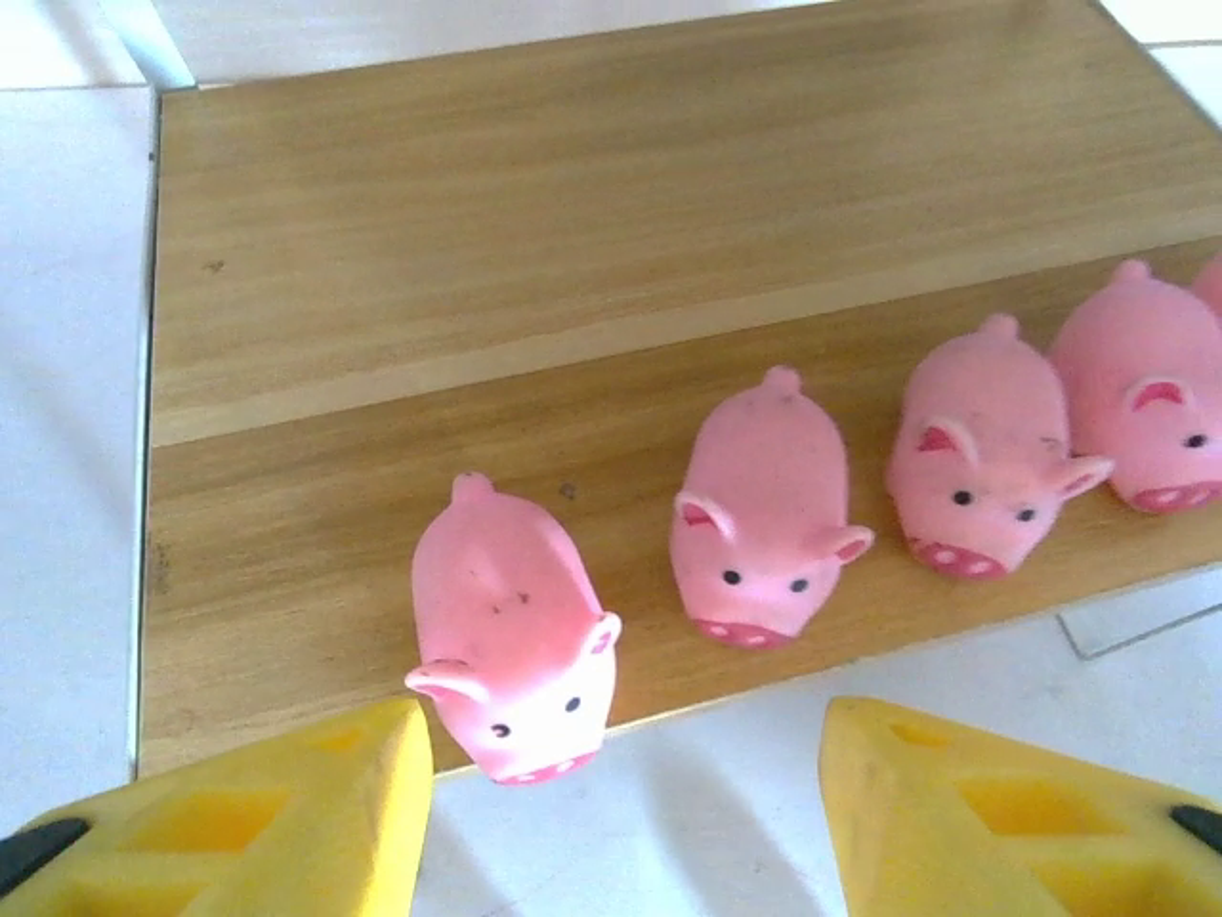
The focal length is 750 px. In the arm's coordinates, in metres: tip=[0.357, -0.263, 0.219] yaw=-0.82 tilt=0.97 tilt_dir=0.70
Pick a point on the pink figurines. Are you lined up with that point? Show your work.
Pink figurines: at (764, 520)
Where the gripper would land if lowered straight down: (590, 834)
Offset right in the image ≈ 0.025 m
Offset up in the image ≈ 0.037 m
Image right, in the arm's axes = (cos(yaw), sin(yaw)) = (cos(-0.82), sin(-0.82)) = (0.682, -0.731)
Image up, in the arm's axes = (-sin(yaw), cos(yaw)) = (0.731, 0.682)
Move = offset right × image right + offset up × image up = 0.025 × (0.682, -0.731) + 0.037 × (0.731, 0.682) = (0.044, 0.007) m
Target = tip + move = (0.357, -0.263) + (0.044, 0.007) = (0.401, -0.256) m
Length of the move = √(0.044² + 0.007²) = 0.045 m
Lined up (within 0.02 m)? 0.045 ≥ 0.02, so no
